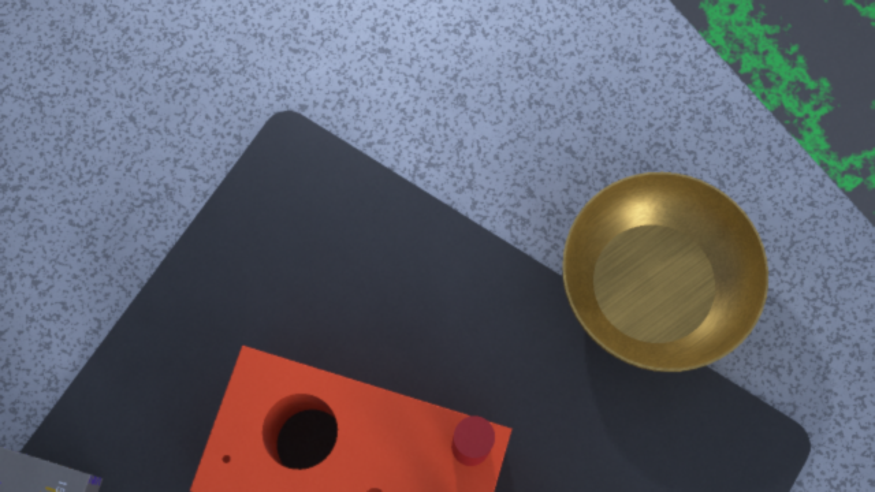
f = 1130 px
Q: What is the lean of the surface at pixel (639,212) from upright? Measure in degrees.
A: 47
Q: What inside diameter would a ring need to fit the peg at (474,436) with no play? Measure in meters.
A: 0.021
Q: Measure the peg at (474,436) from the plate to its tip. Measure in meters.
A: 0.048
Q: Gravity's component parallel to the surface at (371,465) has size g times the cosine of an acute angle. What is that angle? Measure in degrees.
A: 90
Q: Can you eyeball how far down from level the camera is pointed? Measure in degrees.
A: 74
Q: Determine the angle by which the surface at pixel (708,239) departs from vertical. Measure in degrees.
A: 48
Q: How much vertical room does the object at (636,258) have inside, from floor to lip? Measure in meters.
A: 0.034
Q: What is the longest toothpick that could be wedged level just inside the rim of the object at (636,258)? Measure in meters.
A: 0.118
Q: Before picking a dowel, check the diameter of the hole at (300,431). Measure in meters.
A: 0.041
